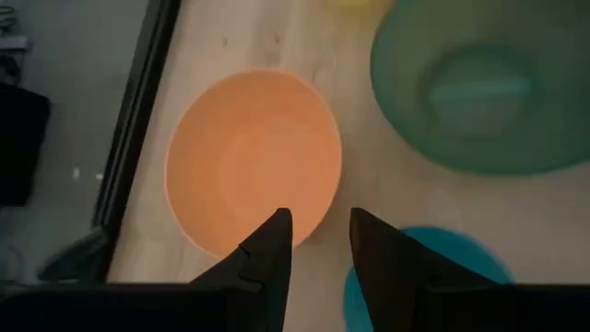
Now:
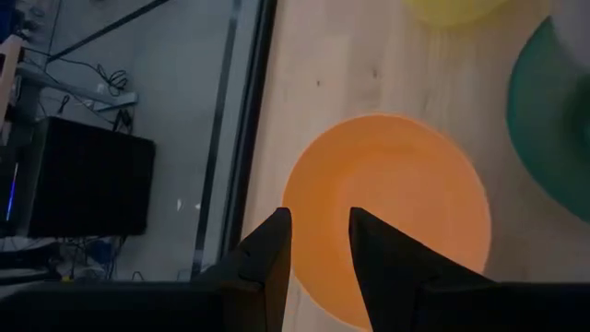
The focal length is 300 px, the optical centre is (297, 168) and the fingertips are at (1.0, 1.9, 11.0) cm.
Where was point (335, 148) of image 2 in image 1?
[228, 103]
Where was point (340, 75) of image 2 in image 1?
[246, 37]
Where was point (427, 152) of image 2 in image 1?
[308, 113]
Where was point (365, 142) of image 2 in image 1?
[257, 99]
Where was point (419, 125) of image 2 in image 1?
[306, 87]
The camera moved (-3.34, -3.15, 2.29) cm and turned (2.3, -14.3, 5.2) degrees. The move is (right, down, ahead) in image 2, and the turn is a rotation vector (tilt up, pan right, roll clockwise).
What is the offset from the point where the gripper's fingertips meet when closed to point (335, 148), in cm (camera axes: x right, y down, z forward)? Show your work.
In image 1: (228, 103)
Lens distortion: small
With the camera's turn undone = (228, 103) rotated by (-2.3, 14.3, -5.2) degrees = (299, 120)
Parallax in x = 299 - 335 = -36 px
Pixels from centre = 299 - 297 = 2 px
Depth = (focal length * move right - pixels from centre * move ahead) / parallax = (300 * (-3.34) - 2 * 2.29) / (-36) = (-1002 - 4.58) / (-36) = -1006.58 / (-36) = 28.0 cm
Right of the camera = (x - centre x) * depth / focal length = (335 - 297) * 28.0 / 300 = 3.5 cm
Down from the camera = (y - centre y) * depth / focal length = (148 - 168) * 28.0 / 300 = -1.9 cm
Offset = (right, down, depth) - fingertips = (3.5, -1.9, 28.0) - (1.0, 1.9, 11.0) = (2.5, -3.8, 17.0) cm
If I closed now, would that point be between the fingertips? no
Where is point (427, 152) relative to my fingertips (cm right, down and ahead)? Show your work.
In image 1: (308, 113)
Lens distortion: small
With the camera's turn undone = (308, 113) rotated by (-2.3, 14.3, -5.2) degrees = (380, 119)
Parallax in x = 380 - 427 = -47 px
Pixels from centre = 380 - 297 = 83 px
Depth = (focal length * move right - pixels from centre * move ahead) / parallax = (300 * (-3.34) - 83 * 2.29) / (-47) = (-1002 - 190.07) / (-47) = -1192.07 / (-47) = 25.4 cm
Right of the camera = (x - centre x) * depth / focal length = (427 - 297) * 25.4 / 300 = 11.0 cm
Down from the camera = (y - centre y) * depth / focal length = (152 - 168) * 25.4 / 300 = -1.4 cm
Offset = (right, down, depth) - fingertips = (11.0, -1.4, 25.4) - (1.0, 1.9, 11.0) = (10.0, -3.3, 14.4) cm
If I closed now, would that point be between the fingertips? no
